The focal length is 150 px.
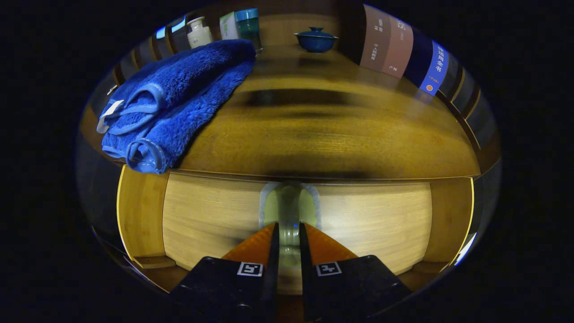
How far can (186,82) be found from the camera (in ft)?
0.200

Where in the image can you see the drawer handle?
(289,207)

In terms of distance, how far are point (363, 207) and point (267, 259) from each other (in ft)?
0.485

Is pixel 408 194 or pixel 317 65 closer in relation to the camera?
pixel 317 65

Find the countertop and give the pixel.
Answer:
(323, 135)

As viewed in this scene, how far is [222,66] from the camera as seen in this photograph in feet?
0.293

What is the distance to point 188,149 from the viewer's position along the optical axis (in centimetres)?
8.9

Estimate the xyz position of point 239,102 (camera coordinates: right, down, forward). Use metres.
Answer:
(-0.042, -0.062, 0.105)

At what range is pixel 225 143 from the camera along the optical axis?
0.295ft

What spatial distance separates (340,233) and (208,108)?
206mm

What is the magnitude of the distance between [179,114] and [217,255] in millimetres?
205

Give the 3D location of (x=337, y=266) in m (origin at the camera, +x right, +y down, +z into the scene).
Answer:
(0.025, 0.060, 0.057)

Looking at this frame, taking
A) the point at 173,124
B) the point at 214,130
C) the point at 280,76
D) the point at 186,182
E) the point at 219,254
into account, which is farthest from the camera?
the point at 186,182

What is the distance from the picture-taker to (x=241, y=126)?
0.094m

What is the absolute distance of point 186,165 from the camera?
86mm

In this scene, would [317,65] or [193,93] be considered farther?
[317,65]

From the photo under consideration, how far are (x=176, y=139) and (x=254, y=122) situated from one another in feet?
0.181

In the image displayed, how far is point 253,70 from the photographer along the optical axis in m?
0.131

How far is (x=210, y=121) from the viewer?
0.321 ft
